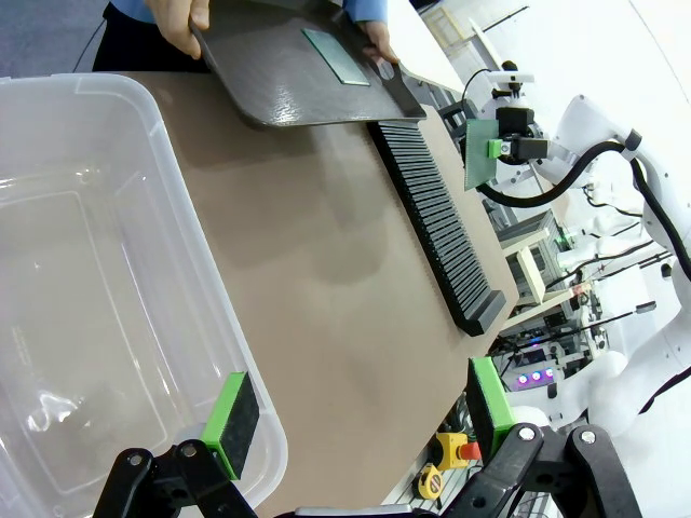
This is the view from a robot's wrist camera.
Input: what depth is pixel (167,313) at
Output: about 30.4 cm
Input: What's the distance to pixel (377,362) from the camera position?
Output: about 51.4 cm
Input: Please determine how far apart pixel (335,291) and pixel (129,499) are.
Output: about 42.6 cm
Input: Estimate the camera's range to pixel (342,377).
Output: about 45.9 cm
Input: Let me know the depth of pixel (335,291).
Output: about 49.9 cm
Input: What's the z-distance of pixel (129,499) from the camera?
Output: about 7.6 cm
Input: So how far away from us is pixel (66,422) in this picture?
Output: about 22.7 cm
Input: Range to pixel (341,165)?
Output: about 60.5 cm
